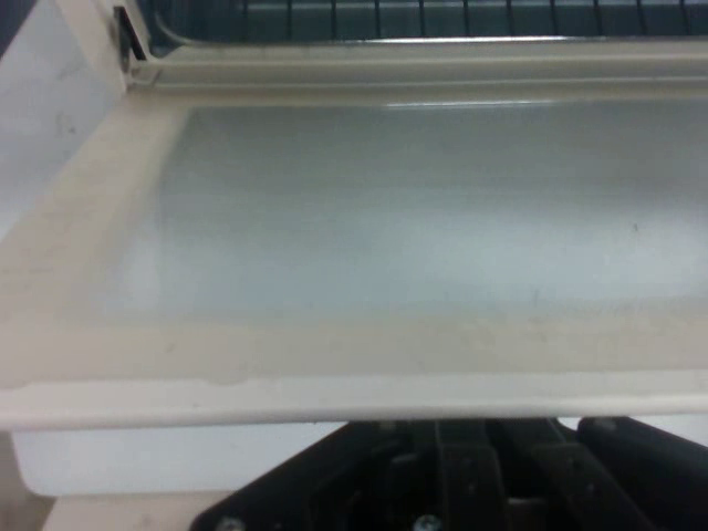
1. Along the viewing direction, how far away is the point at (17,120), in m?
0.385 metres or so.
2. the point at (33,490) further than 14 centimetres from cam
Yes.
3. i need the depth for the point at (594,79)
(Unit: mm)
Estimated at 343 millimetres.
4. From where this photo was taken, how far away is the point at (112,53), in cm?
About 30.8 centimetres from the camera.
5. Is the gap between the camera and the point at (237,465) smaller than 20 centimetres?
No.
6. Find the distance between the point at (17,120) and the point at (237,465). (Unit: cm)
Straight line: 23.3 centimetres.
